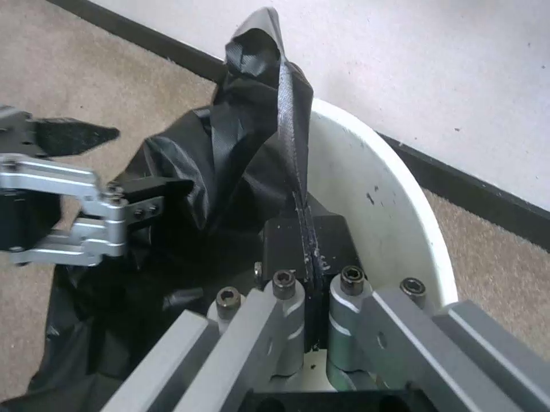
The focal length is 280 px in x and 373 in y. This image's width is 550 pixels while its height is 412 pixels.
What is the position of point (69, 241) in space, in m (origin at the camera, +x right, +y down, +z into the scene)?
(-0.133, 0.017, 0.176)

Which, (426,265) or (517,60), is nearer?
(426,265)

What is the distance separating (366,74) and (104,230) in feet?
1.337

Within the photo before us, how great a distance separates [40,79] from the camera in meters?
0.717

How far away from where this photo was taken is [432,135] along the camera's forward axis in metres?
0.449

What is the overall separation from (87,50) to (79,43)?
1.56 inches

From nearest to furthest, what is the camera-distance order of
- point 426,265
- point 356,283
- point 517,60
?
point 356,283
point 426,265
point 517,60

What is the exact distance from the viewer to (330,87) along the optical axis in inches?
19.60

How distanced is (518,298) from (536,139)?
0.199m

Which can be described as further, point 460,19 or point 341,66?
point 341,66

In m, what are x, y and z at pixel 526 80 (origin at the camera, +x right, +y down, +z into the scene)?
(0.305, -0.116, 0.337)

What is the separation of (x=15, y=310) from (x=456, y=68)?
2.489 ft

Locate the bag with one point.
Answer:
(252, 138)

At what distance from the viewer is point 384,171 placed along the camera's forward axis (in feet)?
0.717

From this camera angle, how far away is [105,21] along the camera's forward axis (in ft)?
2.473

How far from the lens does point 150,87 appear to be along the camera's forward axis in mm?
686

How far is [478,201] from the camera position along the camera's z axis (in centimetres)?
47.6

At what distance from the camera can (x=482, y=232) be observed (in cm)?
48.6
